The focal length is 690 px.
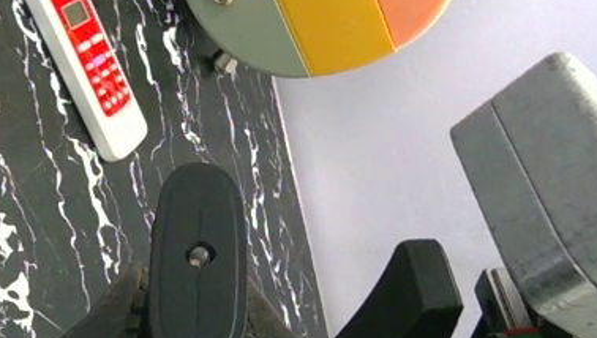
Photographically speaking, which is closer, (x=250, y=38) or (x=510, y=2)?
(x=250, y=38)

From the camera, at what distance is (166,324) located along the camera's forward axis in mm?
93

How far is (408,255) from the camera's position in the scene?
0.545 feet

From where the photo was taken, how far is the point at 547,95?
0.381 feet

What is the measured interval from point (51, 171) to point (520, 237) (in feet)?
1.193

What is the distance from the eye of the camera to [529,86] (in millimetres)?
119

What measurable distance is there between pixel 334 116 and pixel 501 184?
30.77 inches

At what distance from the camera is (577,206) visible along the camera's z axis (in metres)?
0.104

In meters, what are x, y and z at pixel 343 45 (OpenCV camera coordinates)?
(0.037, -0.110, 0.627)

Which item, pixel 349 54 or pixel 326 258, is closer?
pixel 349 54

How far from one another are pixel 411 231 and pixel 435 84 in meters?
0.179

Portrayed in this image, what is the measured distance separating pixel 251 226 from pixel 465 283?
0.967 ft

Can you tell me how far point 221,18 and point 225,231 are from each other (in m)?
0.541

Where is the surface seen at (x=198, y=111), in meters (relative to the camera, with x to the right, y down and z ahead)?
(-0.094, -0.053, 0.630)

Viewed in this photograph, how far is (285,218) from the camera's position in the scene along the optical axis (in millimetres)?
782

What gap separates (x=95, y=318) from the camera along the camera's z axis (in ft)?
0.346

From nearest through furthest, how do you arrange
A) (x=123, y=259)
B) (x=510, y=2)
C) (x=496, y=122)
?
(x=496, y=122) → (x=123, y=259) → (x=510, y=2)

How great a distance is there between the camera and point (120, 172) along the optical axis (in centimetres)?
49.1

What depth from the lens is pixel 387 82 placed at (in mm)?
867

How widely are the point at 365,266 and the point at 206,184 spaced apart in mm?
788

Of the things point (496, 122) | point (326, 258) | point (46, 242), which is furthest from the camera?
point (326, 258)

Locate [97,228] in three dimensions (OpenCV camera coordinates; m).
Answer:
(-0.138, 0.040, 0.451)
